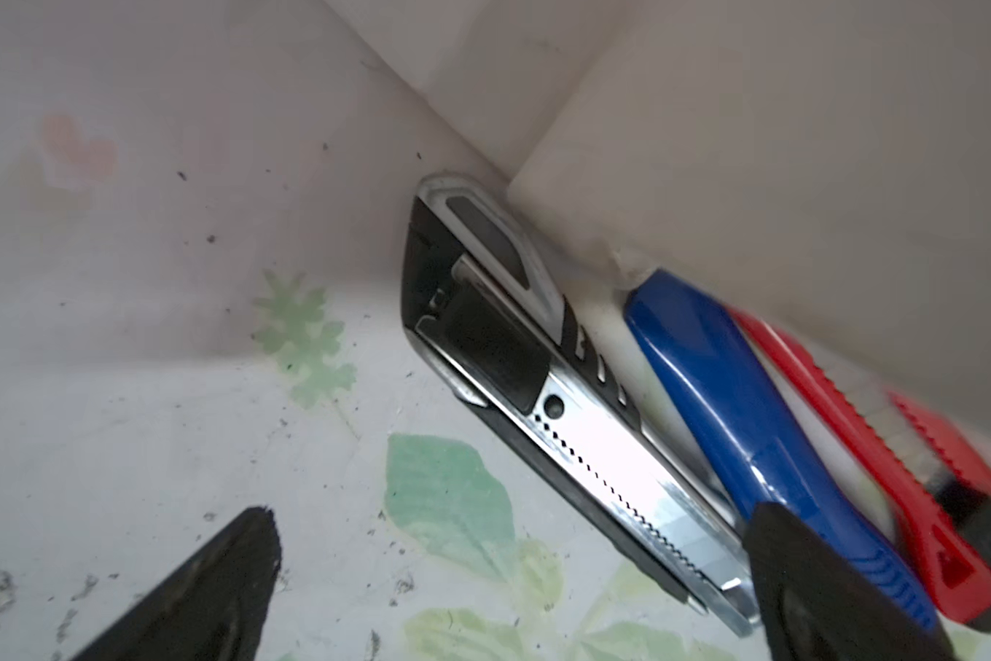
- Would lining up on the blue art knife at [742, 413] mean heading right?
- Yep.
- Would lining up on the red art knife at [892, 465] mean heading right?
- Yep.
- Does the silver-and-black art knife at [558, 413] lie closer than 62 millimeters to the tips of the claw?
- Yep.
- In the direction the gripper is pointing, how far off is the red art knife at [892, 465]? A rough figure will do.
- Close to 4 centimeters.
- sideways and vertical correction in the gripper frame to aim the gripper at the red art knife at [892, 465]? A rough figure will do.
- Go 11 centimeters right and 3 centimeters down.
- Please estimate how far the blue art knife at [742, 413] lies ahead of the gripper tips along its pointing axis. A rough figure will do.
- 4 centimeters.
